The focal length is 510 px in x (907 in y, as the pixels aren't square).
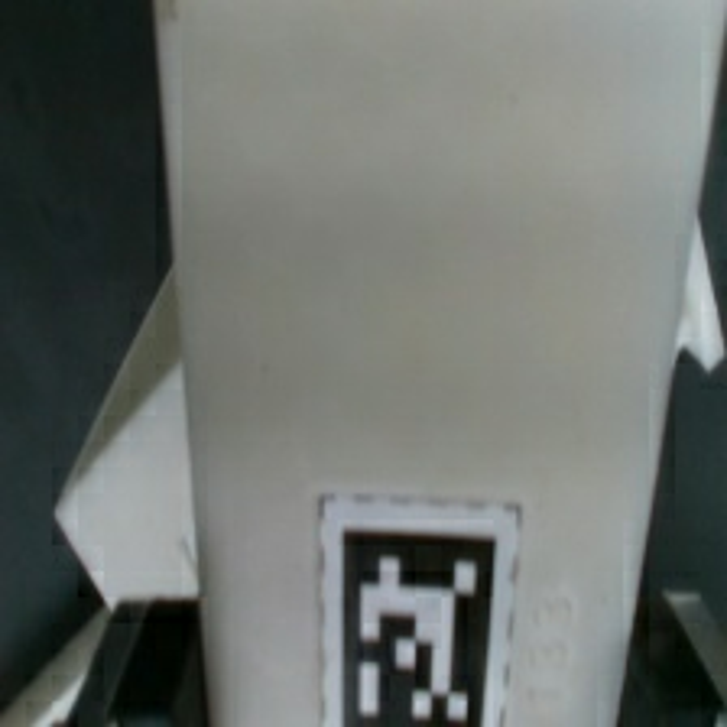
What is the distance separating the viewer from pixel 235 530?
6.1 centimetres

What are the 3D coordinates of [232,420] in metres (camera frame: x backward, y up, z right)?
(-0.059, -0.004, -0.016)

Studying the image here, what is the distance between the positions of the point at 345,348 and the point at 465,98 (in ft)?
0.064

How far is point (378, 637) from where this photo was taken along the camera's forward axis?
0.208 ft

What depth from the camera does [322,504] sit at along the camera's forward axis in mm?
60

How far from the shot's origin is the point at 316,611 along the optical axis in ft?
0.206

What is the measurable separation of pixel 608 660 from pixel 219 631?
0.049 m

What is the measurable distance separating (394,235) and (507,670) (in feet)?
0.113

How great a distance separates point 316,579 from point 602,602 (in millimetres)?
35

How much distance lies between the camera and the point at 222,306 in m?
0.056

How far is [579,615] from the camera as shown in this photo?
0.207ft

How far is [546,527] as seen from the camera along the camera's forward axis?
60 mm

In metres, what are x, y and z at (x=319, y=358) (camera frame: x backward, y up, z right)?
(-0.057, 0.000, -0.005)

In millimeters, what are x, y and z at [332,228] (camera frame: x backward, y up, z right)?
(-54, 8, -4)

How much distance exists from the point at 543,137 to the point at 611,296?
12 millimetres

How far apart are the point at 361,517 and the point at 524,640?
0.88 inches

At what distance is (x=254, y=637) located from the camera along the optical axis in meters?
0.064

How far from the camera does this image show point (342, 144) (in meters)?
0.053
